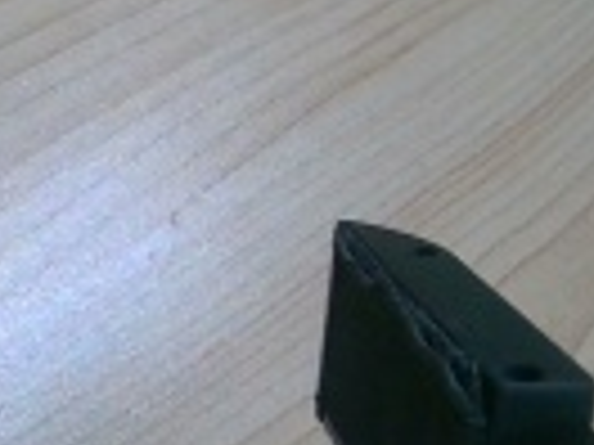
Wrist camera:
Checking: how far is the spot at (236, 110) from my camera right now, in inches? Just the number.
7.6
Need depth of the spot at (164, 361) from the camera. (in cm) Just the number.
15.7
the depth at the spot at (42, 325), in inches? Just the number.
5.9
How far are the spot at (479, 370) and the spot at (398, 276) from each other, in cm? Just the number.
1.8
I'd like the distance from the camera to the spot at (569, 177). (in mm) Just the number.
222
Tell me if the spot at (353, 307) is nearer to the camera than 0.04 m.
nope
